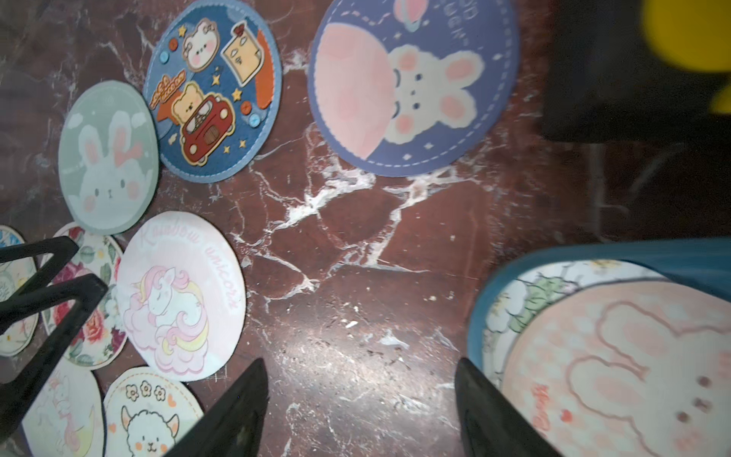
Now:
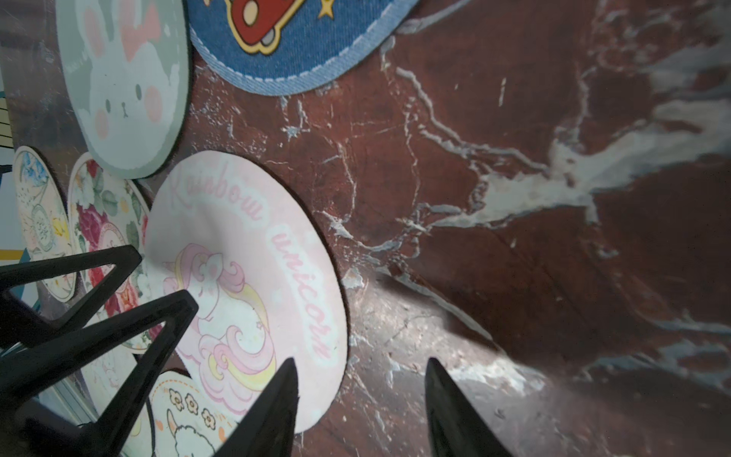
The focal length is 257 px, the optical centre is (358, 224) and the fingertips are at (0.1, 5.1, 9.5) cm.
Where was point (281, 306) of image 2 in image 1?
[210, 287]
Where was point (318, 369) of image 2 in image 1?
[231, 317]
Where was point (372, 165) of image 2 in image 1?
[249, 209]
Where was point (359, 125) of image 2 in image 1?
[243, 193]
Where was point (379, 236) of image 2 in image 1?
[255, 239]
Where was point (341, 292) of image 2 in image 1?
[241, 270]
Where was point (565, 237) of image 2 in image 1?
[314, 225]
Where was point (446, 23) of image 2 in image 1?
[269, 157]
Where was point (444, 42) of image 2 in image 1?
[269, 163]
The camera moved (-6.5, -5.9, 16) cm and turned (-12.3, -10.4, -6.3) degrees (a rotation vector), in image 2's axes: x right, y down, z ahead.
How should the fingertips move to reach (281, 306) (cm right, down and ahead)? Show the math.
In image 1: (210, 287)
Lens distortion: small
With the camera's turn undone = (210, 287) rotated by (12.3, 10.4, 6.3) degrees = (267, 215)
Shift in y = 215 − 306 = -91 px
Pixels from centre = 215 − 224 = -9 px
Depth = (focal length × move down − pixels from centre × move ahead) / shift = (257 × (-5.9) − (-9) × 16) / (-91) = (-1516.3 − (-144)) / (-91) = -1372.3 / (-91) = 15.1 cm
Right of the camera ≈ -4.6 cm
Down from the camera ≈ 4.5 cm
From the fingertips = (right, down, depth) − fingertips = (-4.6, 4.5, 15.1) − (0.1, 5.1, 9.5) = (-4.7, -0.6, 5.6) cm
Between the fingers? no
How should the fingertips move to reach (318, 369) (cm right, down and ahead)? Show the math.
In image 1: (231, 317)
Lens distortion: small
With the camera's turn undone = (231, 317) rotated by (12.3, 10.4, 6.3) degrees = (284, 244)
Shift in y = 244 − 369 = -125 px
Pixels from centre = 244 − 224 = 20 px
Depth = (focal length × move down − pixels from centre × move ahead) / shift = (257 × (-5.9) − 20 × 16) / (-125) = (-1516.3 − 320) / (-125) = -1836.3 / (-125) = 14.7 cm
Right of the camera ≈ -2.3 cm
Down from the camera ≈ 7.8 cm
From the fingertips = (right, down, depth) − fingertips = (-2.3, 7.8, 14.7) − (0.1, 5.1, 9.5) = (-2.4, 2.7, 5.2) cm
Between the fingers? no
